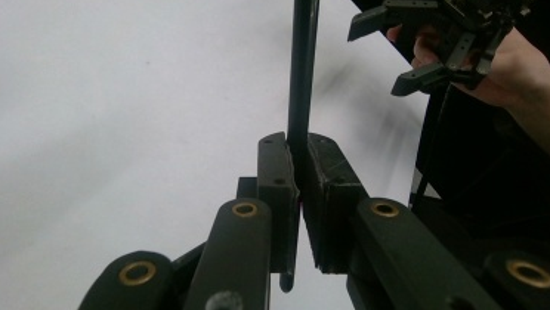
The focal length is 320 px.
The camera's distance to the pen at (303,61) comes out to 92 mm.
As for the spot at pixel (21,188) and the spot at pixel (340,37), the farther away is the spot at pixel (340,37).
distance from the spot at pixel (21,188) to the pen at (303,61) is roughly 141 mm
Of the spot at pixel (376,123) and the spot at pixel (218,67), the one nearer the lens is the spot at pixel (218,67).
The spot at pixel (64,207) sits 149 mm from the camera.
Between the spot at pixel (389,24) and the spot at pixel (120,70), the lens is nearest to the spot at pixel (120,70).
